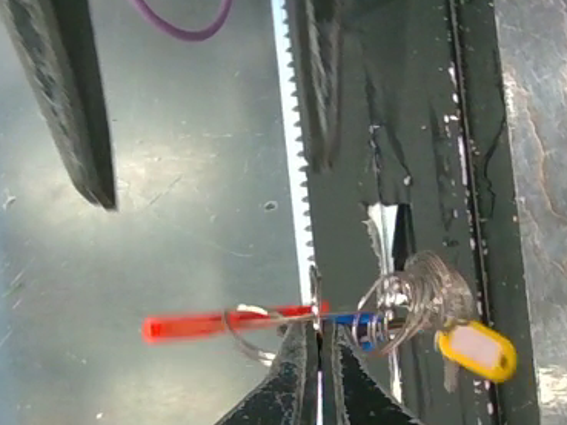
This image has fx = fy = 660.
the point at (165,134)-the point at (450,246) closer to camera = The point at (450,246)
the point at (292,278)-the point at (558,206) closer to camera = The point at (558,206)
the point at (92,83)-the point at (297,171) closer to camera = The point at (92,83)
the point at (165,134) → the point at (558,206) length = 0.306 m
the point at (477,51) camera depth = 0.437 m
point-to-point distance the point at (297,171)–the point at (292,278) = 0.078 m
